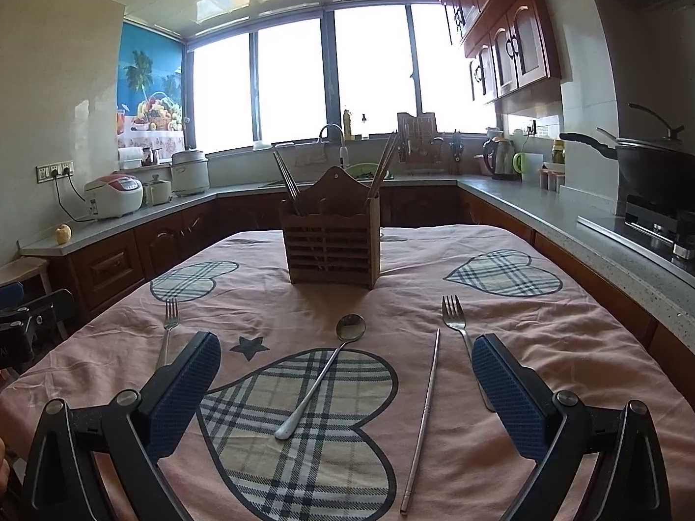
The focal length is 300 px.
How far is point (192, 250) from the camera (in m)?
1.52
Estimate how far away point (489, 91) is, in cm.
148.7
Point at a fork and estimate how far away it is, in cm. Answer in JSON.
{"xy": [454, 317], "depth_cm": 35.2}
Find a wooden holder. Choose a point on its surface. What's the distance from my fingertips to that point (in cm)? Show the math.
Where the fingertips would meet: at (346, 329), depth ≈ 12.9 cm
Wooden holder: at (333, 244), depth ≈ 46.1 cm
Ahead = object depth - fingertip depth = 46.1 - 12.9 = 33.2 cm
Right of the fingertips ≈ -1.6 cm
Down from the fingertips ≈ -3.8 cm
Straight-line distance = √(ahead² + right² + down²) = √(33.2² + (-1.6)² + (-3.8)²) = 33.5 cm
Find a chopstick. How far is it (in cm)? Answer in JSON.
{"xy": [421, 437], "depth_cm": 19.1}
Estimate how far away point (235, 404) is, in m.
0.24
